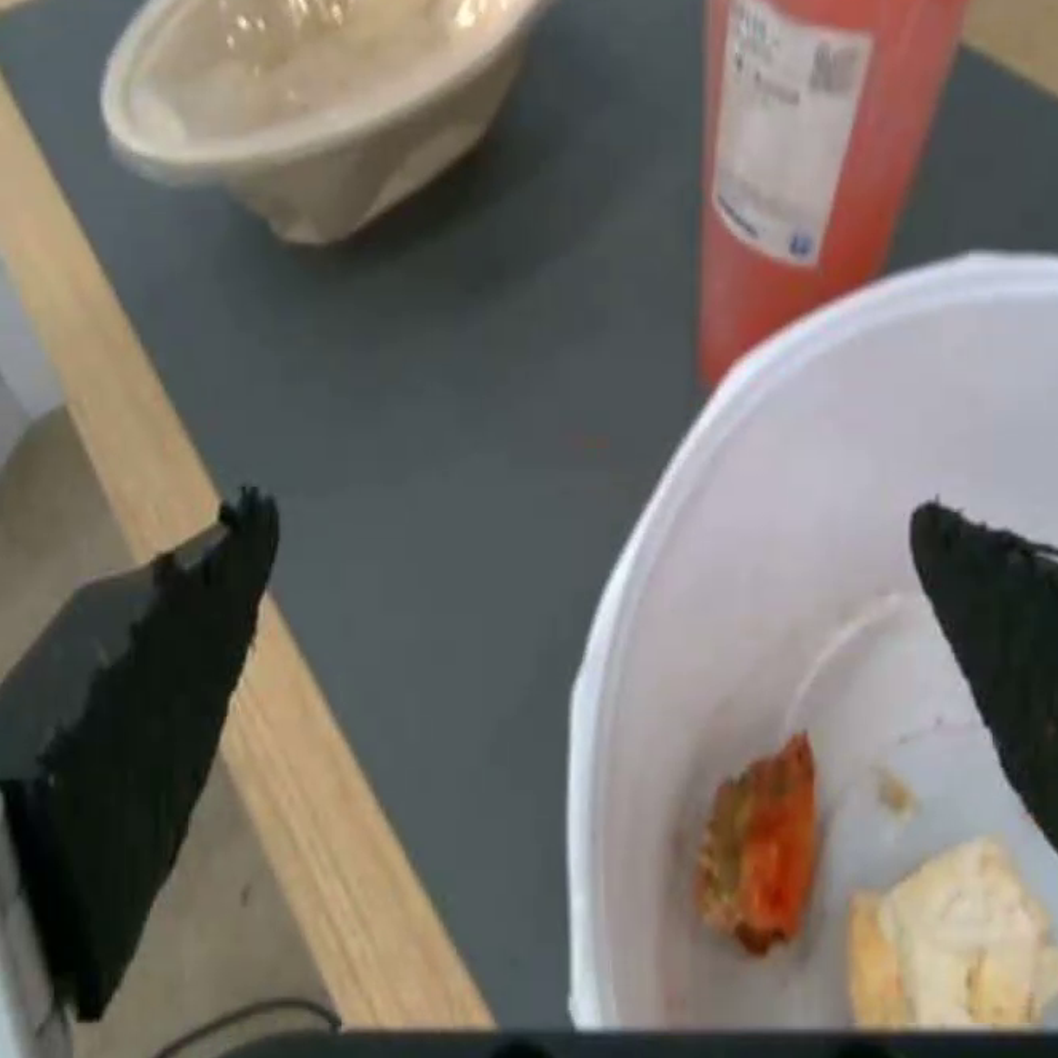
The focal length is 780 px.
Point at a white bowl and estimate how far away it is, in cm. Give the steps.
Location: (227, 88)
Edges: (101, 97), (503, 97)
Span in pixels = 503 - 101 = 402 px
True span: about 16.9 cm
Distance = focal length * true span / span in pixels = 780 * 16.9 / 402 = 32.8 cm
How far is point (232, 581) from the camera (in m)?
0.107
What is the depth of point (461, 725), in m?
0.262
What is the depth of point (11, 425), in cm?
137.3
